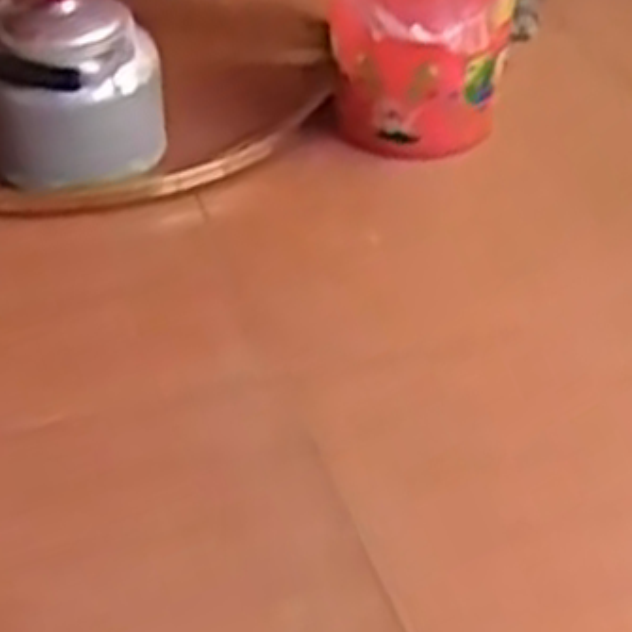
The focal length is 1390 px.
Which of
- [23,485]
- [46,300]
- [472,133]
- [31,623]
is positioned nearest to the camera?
[31,623]

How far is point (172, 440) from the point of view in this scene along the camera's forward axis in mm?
1290

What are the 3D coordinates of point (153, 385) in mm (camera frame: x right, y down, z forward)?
(-155, 66, 1324)

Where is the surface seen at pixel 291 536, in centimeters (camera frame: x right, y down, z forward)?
(-2.1, 19.3, 121.0)

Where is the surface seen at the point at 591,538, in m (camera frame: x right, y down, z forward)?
(0.235, 0.190, 1.193)

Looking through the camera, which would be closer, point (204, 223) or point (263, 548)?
point (263, 548)

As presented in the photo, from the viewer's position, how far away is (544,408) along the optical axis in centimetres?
129.3

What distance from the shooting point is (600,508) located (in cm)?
121.8

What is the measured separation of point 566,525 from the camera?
1.204 m

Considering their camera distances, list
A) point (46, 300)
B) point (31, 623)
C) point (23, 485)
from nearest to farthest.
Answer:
point (31, 623), point (23, 485), point (46, 300)

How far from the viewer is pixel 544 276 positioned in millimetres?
1412

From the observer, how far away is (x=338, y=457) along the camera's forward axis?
1247mm

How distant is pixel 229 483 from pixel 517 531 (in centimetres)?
26.1

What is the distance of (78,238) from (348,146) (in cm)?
33.4

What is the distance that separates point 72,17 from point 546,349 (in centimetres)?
60.2

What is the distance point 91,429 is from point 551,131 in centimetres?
68.0

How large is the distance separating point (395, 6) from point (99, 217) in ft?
1.297

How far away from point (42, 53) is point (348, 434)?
533 mm

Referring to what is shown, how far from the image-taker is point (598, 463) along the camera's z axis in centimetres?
126.2

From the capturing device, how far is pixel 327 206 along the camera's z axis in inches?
59.79

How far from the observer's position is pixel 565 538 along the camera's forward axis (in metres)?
1.194

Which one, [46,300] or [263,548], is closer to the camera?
[263,548]

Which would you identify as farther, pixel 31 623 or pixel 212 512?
pixel 212 512
